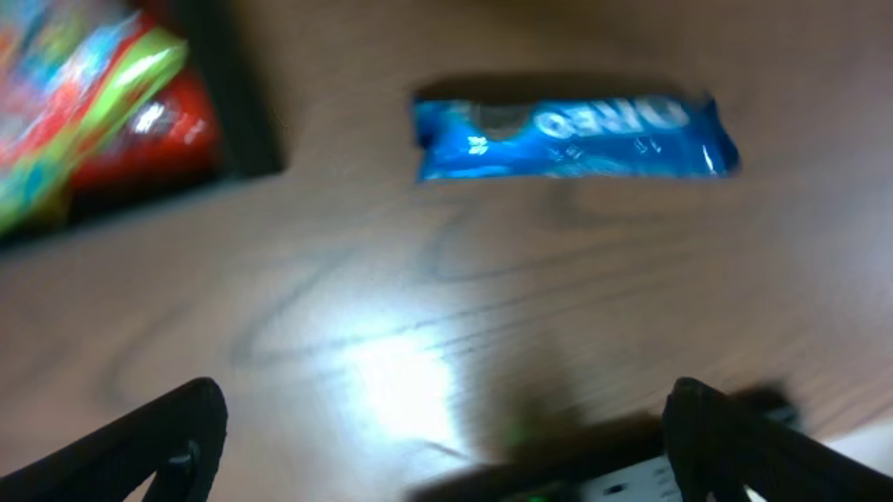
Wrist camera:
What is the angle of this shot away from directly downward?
14 deg.

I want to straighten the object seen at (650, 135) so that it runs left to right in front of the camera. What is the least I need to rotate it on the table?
1 deg.

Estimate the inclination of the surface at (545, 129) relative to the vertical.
85 deg.

